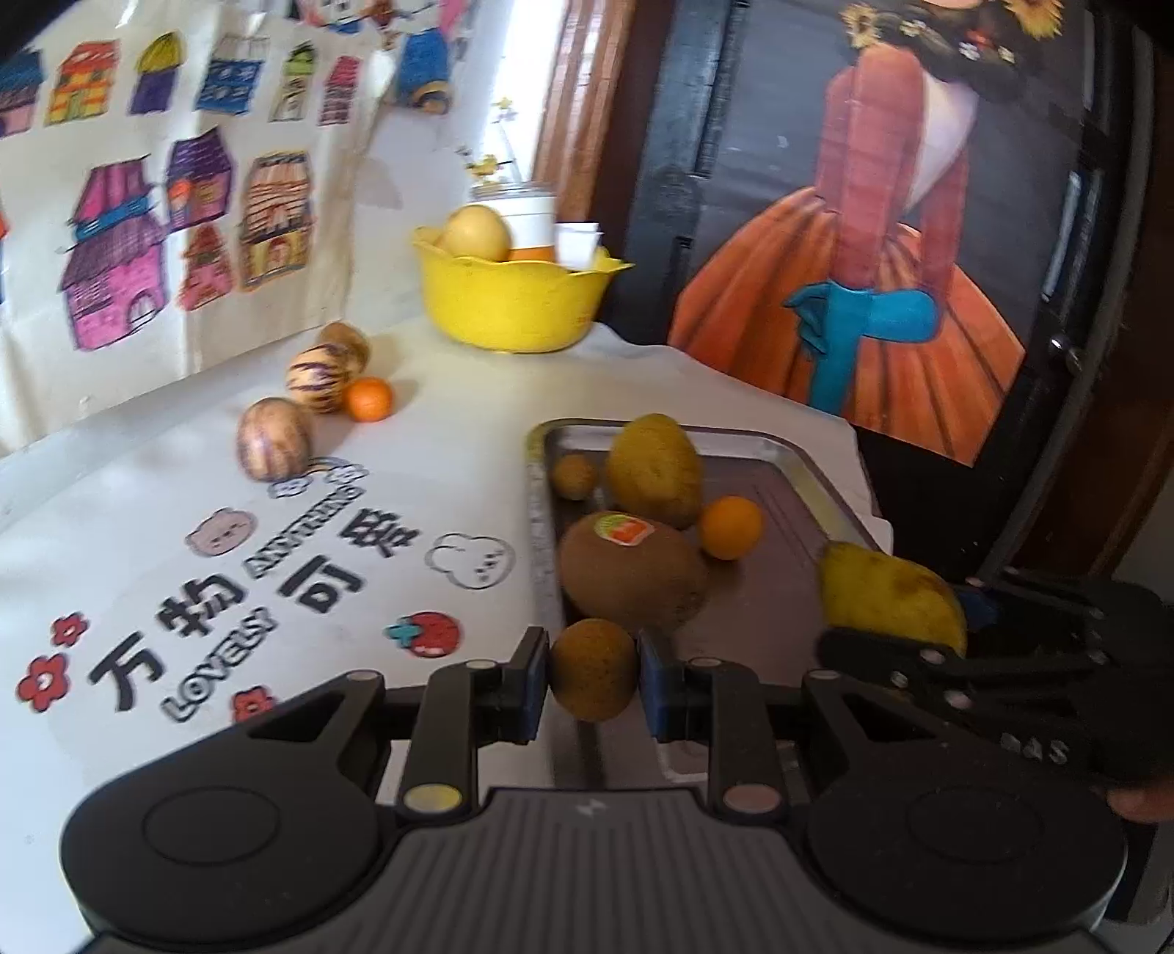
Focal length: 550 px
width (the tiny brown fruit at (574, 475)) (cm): 3
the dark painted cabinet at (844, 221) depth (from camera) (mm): 666
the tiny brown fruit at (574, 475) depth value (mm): 305
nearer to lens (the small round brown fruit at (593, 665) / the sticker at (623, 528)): small round brown fruit
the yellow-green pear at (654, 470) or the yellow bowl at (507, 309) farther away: yellow bowl
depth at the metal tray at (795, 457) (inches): 15
